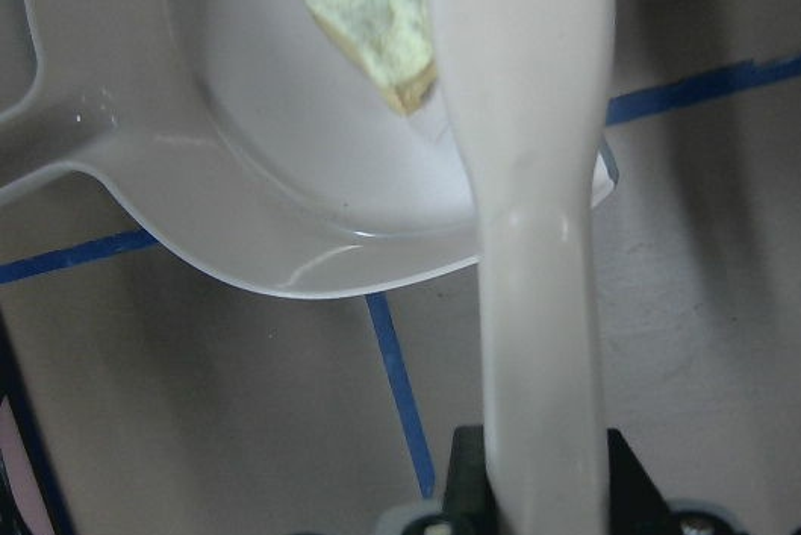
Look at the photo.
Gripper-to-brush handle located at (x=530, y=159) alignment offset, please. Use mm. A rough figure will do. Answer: left by 4mm, then up by 71mm
